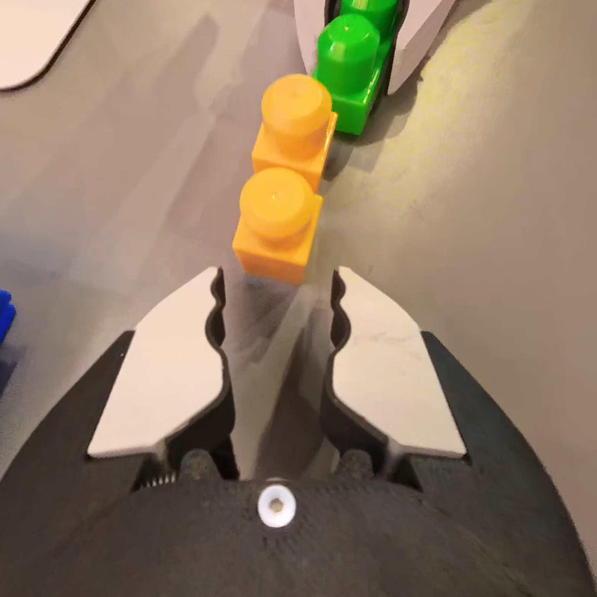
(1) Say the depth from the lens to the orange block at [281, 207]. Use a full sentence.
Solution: The orange block at [281, 207] appears at a camera distance of 0.10 m.
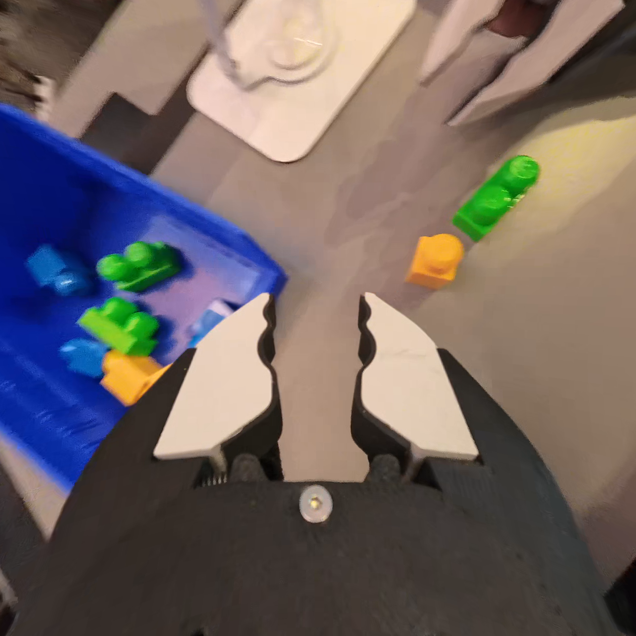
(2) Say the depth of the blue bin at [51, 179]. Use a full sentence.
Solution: The blue bin at [51, 179] appears at a camera distance of 0.28 m.
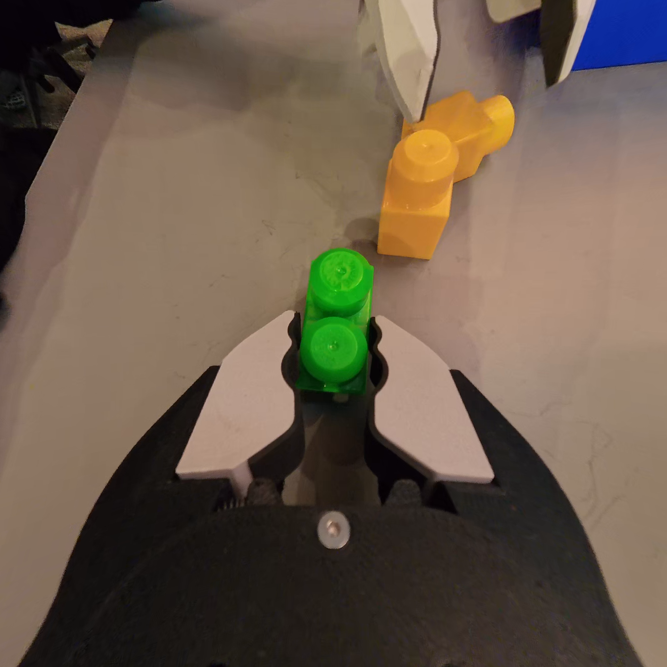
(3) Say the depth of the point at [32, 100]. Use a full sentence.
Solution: The point at [32, 100] appears at a camera distance of 1.29 m.
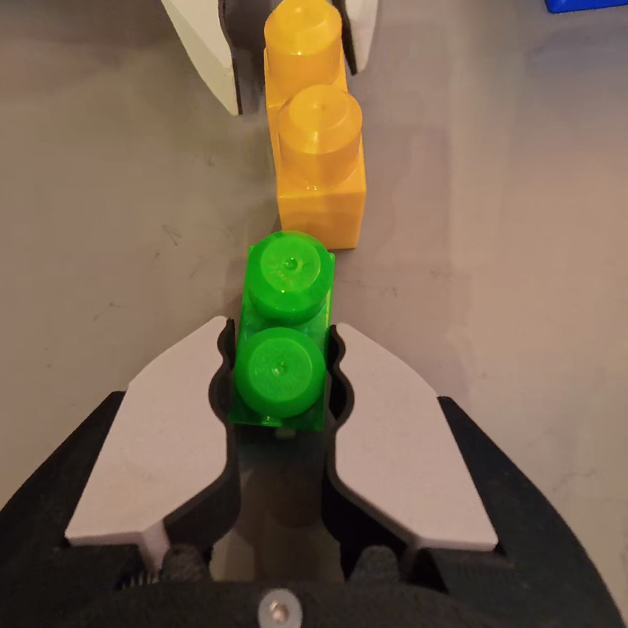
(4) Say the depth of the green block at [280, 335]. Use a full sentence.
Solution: The green block at [280, 335] appears at a camera distance of 0.11 m.
